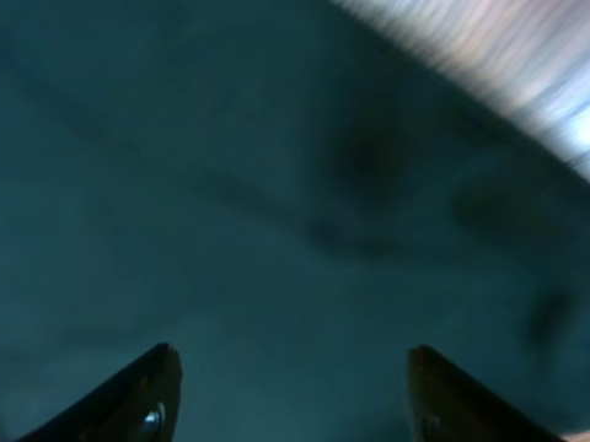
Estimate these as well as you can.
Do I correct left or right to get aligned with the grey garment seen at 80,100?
Left
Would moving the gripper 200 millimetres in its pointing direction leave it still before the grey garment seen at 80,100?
No
